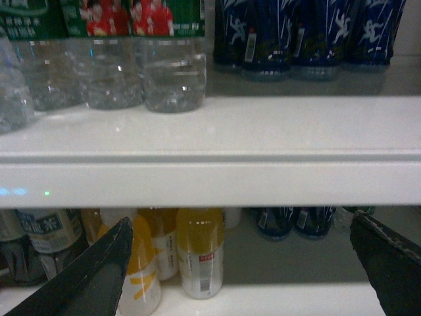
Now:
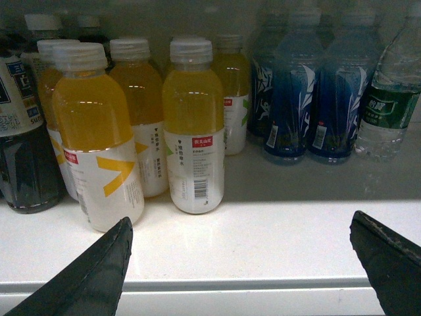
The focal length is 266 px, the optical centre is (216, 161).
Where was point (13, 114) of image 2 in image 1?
[64, 236]
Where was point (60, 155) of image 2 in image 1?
hidden
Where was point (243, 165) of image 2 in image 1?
[239, 241]
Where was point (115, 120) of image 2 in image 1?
[143, 251]
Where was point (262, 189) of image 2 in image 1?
[254, 270]
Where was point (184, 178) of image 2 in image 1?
[192, 278]
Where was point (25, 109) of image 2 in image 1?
[72, 228]
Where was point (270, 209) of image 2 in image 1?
[260, 292]
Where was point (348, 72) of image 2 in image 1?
hidden
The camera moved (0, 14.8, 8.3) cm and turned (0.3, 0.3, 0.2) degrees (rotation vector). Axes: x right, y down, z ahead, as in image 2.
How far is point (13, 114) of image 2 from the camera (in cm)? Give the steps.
Same point in image 1: (64, 236)
Lens distortion: small
With the camera's turn undone = (64, 236) rotated by (-0.3, -0.3, -0.2) degrees = (62, 238)
Parallax in y = 238 − 114 = 124 px
Pixels from centre = 238 − 161 = 77 px
Depth = (focal length × move down − pixels from centre × move ahead) / parallax = (266 × 14.8 − 77 × 8.3) / 124 = (3936.8 − 639.1) / 124 = 3297.7 / 124 = 26.6 cm
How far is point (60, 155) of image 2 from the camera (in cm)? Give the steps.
Same point in image 1: hidden, so can't triangulate
Depth by eye ≈ 29.8 cm
